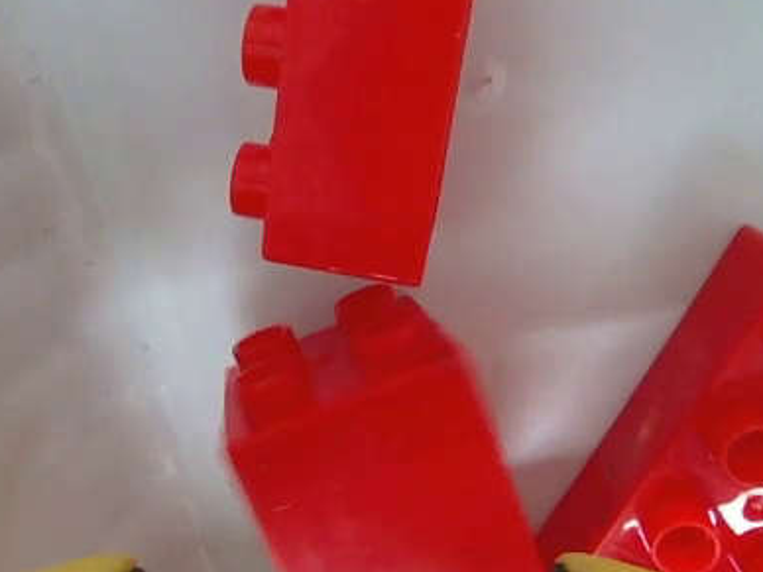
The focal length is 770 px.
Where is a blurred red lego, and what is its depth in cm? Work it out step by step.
Pixel: (374, 504)
Edge pixels: (263, 530), (494, 430)
Apparent size = √((494 − 263)² + (530 − 430)²) = 252 px
Real size ≈ 3.2 cm
Distance = focal length × real size ÷ apparent size = 770 × 3.2 ÷ 252 = 9.8 cm
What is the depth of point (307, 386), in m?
0.102
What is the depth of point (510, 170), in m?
0.114
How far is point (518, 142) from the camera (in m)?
0.113
